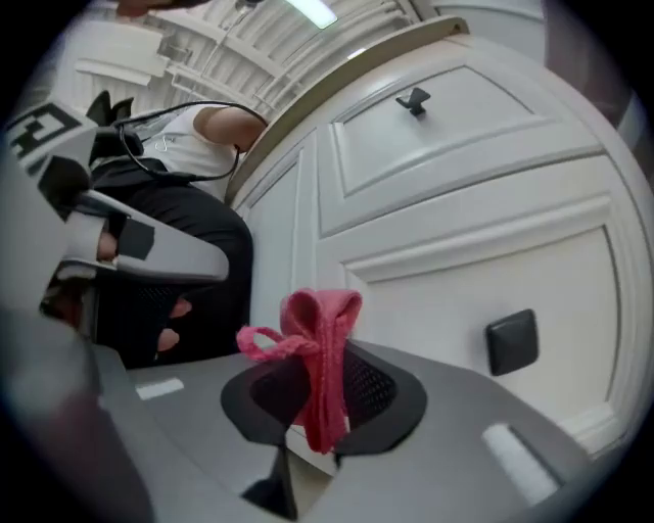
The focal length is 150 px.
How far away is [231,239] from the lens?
22.7 centimetres

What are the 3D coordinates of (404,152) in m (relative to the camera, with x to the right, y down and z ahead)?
(0.069, -0.099, 0.116)

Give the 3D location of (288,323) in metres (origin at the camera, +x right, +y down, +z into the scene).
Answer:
(-0.028, 0.044, 0.102)

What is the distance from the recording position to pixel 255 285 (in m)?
0.245

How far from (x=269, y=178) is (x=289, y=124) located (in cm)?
14.0

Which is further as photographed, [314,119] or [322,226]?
[314,119]

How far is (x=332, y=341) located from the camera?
9.6 centimetres

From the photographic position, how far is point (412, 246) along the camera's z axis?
0.100m

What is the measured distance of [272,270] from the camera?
219 millimetres

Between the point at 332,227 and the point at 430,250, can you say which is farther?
the point at 332,227

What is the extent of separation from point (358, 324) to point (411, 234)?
8.0cm

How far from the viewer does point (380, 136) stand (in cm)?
13.5

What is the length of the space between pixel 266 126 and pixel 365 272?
448mm

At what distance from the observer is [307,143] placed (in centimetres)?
22.5

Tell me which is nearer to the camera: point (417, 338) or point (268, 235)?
point (417, 338)

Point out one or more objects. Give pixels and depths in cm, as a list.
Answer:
- cloth (319, 336): 9.7 cm

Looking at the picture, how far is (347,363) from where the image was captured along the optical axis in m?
0.089

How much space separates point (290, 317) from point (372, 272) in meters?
0.069
